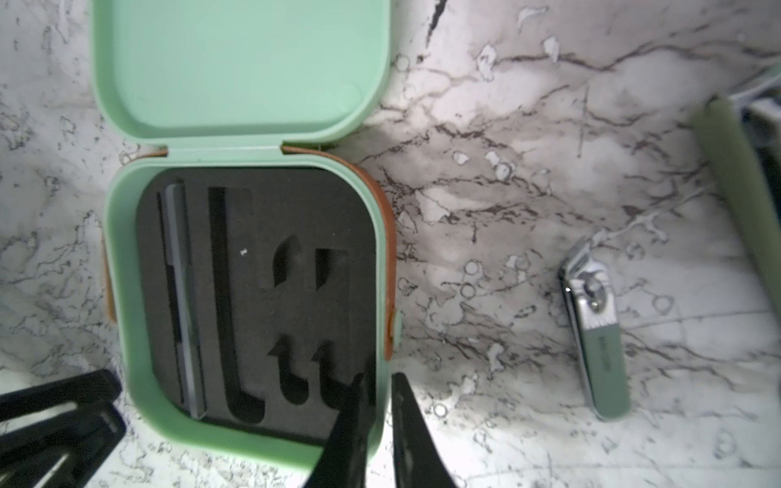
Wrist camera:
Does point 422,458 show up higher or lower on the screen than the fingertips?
lower

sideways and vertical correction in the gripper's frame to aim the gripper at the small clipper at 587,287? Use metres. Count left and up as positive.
(-0.061, 0.039)

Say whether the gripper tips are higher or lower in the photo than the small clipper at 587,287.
lower

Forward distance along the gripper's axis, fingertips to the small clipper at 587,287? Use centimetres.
0.5

